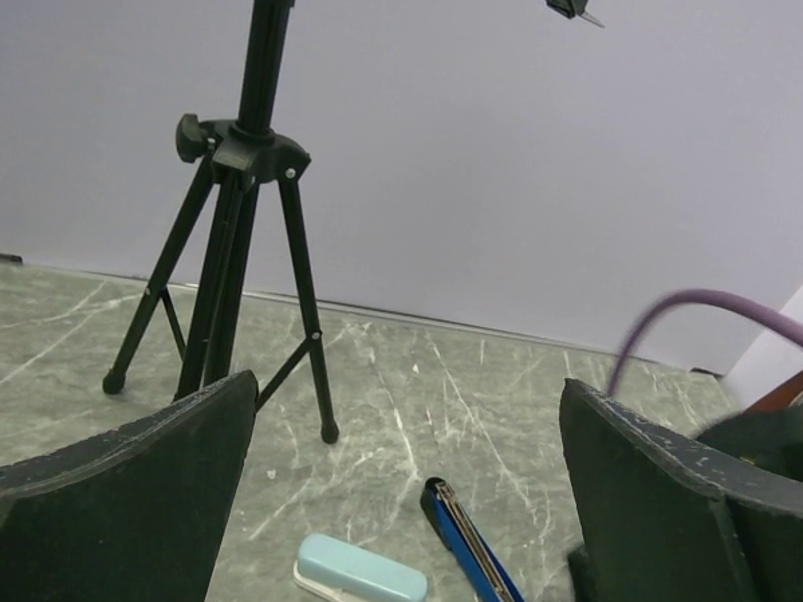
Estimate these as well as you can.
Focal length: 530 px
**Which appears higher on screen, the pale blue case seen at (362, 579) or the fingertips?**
the fingertips

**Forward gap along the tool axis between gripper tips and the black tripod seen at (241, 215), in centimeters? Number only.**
17.4

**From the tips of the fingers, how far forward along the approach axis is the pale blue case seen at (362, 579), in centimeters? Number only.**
2.0

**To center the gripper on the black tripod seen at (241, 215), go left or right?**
left

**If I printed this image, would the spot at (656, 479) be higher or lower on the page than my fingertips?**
lower

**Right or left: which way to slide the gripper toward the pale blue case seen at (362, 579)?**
left

